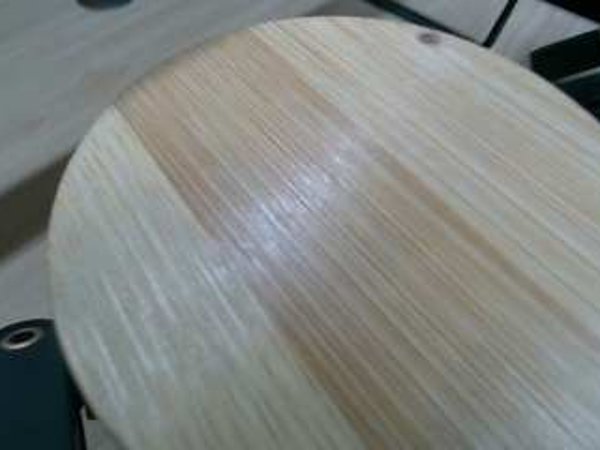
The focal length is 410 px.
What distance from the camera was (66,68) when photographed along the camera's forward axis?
0.35 m

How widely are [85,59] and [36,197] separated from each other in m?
0.16

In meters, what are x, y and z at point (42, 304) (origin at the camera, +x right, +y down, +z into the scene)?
(-0.163, 0.050, 0.245)

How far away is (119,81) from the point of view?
1.162 ft

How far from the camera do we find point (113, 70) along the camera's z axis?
1.183 feet

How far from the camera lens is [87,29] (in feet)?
1.26

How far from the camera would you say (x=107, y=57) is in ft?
1.21

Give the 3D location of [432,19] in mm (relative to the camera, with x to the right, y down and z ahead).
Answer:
(154, -240, 485)

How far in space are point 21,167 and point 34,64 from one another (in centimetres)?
12.1

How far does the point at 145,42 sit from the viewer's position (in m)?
0.39

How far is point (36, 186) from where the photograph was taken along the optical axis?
0.943 feet

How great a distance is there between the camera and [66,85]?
34.3 centimetres

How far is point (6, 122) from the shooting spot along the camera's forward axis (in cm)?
31.3

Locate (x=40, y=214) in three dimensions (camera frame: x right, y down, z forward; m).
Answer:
(-0.185, -0.007, 0.276)
